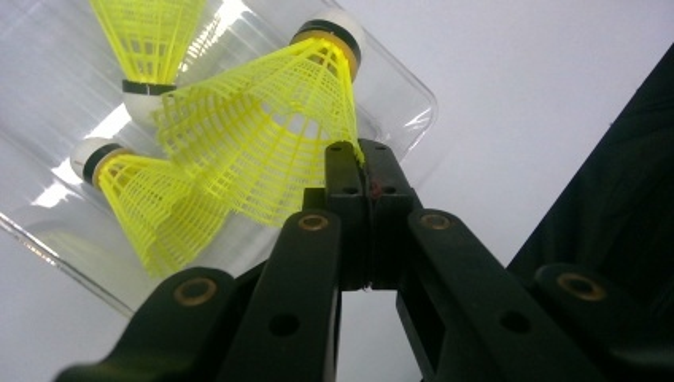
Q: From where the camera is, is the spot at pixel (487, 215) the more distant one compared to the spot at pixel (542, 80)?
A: No
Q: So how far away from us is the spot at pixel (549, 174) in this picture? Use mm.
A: 343 mm
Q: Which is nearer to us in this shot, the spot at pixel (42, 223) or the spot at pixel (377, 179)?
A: The spot at pixel (377, 179)
